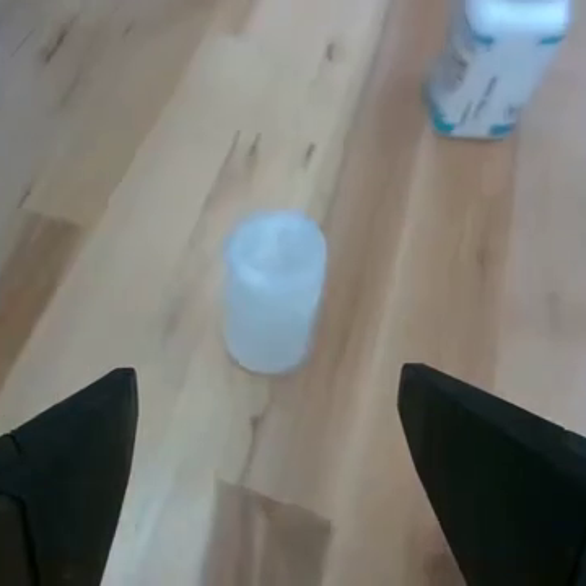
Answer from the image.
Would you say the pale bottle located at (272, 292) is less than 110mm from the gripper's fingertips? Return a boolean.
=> True
